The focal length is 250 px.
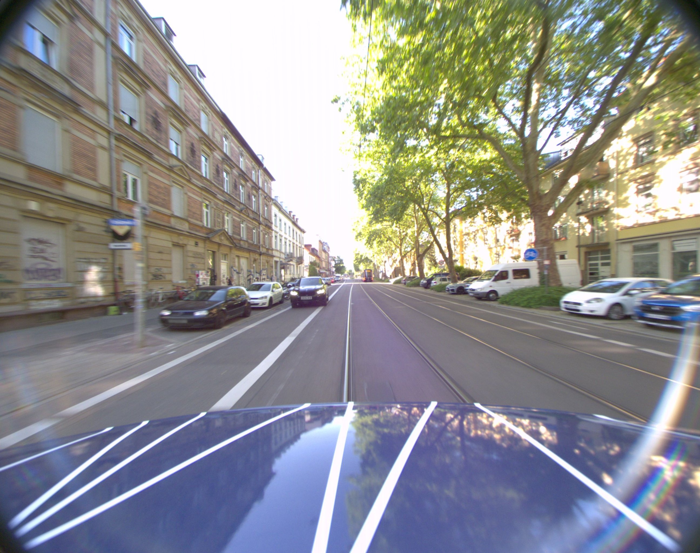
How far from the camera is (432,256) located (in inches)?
2141

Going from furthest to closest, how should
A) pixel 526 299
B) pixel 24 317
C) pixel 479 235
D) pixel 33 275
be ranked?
pixel 479 235 > pixel 526 299 > pixel 33 275 > pixel 24 317

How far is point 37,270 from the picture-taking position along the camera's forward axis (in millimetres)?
8541

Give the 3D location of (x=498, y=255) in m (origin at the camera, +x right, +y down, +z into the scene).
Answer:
(21.43, -3.50, 35.90)

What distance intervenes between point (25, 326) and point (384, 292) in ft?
74.5

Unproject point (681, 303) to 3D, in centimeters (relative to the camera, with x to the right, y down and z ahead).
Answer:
(943, 68, 701)

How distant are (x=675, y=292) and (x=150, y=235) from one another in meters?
21.7

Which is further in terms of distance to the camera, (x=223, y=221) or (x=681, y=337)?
(x=223, y=221)

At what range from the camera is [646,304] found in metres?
7.59

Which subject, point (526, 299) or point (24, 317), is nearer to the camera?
point (24, 317)

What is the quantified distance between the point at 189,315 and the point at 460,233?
47298mm

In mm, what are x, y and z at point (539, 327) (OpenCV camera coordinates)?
(6460, 1660, 8434)

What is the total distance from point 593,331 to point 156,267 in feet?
64.9

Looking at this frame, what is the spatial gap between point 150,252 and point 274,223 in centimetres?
2250

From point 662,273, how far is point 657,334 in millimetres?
15323

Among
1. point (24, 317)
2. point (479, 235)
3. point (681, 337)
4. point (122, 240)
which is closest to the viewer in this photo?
point (681, 337)

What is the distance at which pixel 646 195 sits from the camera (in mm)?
17863

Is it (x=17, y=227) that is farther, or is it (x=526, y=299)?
(x=526, y=299)

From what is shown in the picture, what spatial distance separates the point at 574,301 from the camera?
9.78 meters

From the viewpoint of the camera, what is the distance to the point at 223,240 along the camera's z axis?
806 inches

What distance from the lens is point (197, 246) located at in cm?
1723

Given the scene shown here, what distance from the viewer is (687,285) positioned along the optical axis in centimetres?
745

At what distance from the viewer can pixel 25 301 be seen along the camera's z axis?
8.04 metres
